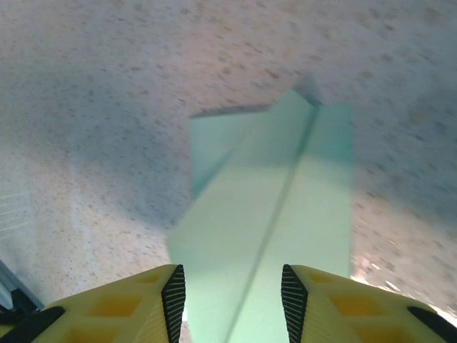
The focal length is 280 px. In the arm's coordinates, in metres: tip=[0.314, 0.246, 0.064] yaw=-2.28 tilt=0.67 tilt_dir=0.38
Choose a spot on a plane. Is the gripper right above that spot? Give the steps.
Plane: pixel (285, 207)
Spot straight below the gripper: (301, 226)
Error right in the picture: about -0.009 m
Error up in the picture: about 0.008 m
Picture right, in the arm's axes = (cos(yaw), sin(yaw)) = (cos(-2.28), sin(-2.28)) = (-0.651, -0.759)
Picture up, in the arm's axes = (-sin(yaw), cos(yaw)) = (0.759, -0.651)
Move = error right * picture right + error up * picture up = -0.009 * (-0.651, -0.759) + 0.008 * (0.759, -0.651) = (0.012, 0.002) m
Target = tip + move = (0.314, 0.246) + (0.012, 0.002) = (0.326, 0.248) m
Distance to move = sqrt(0.012^2 + 0.002^2) = 0.012 m
Lined up (within 0.02 m)? 0.012 < 0.02, so yes
